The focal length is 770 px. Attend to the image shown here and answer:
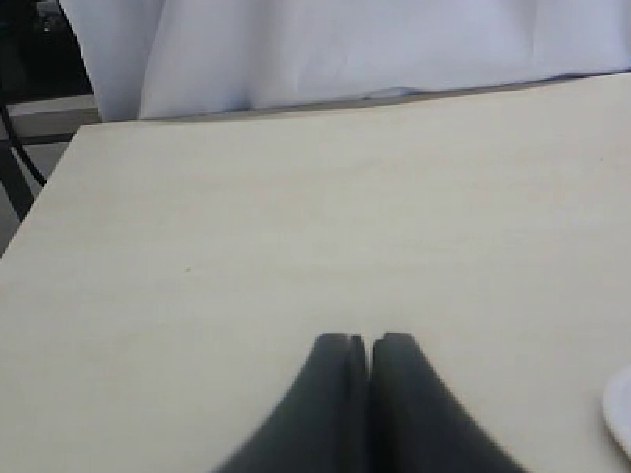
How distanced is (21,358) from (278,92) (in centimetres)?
31.2

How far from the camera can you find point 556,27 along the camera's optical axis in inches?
24.03

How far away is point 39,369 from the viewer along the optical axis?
1.356 feet

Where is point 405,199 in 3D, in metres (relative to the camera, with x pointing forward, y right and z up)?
(0.515, 0.061, 0.025)

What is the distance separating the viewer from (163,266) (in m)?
0.480

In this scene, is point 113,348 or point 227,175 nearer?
point 113,348

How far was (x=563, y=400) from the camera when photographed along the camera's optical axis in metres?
0.352

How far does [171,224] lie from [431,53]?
260 millimetres

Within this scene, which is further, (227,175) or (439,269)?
(227,175)

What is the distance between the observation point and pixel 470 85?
0.641m

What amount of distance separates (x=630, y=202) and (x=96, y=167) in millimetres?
390

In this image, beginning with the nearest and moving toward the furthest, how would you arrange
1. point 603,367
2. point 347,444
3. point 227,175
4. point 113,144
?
point 347,444 < point 603,367 < point 227,175 < point 113,144

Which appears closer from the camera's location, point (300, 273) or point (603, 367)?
point (603, 367)

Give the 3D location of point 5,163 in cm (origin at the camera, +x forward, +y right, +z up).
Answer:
(132.0, -50.9, 12.2)

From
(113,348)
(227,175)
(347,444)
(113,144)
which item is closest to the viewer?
(347,444)

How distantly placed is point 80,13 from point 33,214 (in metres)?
0.174

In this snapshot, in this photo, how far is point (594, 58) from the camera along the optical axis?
2.049 ft

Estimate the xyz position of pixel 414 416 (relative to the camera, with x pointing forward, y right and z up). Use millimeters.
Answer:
(88, 11, -21)

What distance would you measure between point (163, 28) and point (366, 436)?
557 millimetres

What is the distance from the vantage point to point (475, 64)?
62.7 cm

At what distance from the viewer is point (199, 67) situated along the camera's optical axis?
628mm

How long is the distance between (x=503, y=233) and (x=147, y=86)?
0.332m

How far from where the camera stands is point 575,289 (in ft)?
1.363
